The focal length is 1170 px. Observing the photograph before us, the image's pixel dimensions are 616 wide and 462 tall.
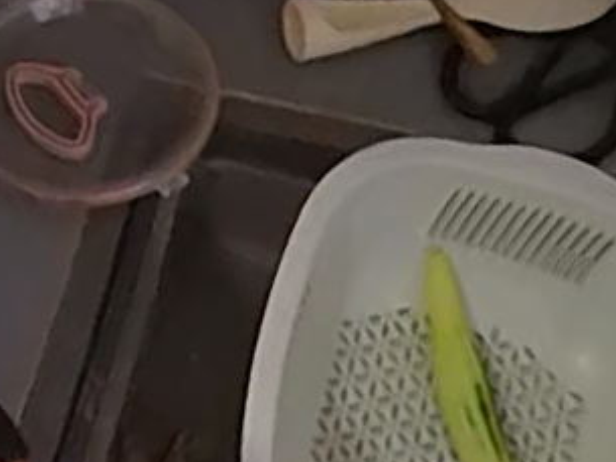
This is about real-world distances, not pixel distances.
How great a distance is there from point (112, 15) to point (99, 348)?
0.197m

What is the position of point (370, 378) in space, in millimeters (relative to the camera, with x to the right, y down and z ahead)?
(35, 85, 683)

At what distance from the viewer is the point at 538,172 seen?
65.0 centimetres

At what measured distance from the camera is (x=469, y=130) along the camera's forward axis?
0.668 metres

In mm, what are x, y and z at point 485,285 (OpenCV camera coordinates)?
(101, 32, 696)

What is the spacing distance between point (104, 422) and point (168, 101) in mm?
190

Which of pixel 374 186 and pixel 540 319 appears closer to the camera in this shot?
pixel 374 186

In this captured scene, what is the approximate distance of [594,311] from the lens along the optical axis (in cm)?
68.7

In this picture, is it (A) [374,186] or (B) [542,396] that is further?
(B) [542,396]

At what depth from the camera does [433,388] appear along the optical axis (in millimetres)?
686

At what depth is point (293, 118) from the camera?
66.4 cm

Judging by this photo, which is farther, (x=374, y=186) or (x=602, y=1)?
(x=602, y=1)

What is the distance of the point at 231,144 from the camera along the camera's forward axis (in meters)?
0.665

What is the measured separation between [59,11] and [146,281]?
0.549 feet

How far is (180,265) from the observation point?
2.364 feet

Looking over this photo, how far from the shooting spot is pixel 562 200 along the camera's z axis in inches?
25.96

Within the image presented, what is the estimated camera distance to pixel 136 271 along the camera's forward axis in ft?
1.986

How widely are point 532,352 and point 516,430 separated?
0.047 m

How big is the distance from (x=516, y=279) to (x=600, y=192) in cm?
7.0

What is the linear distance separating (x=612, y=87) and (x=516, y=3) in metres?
0.073

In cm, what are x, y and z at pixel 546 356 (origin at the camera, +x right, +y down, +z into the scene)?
(13.6, 7.3, 70.3)
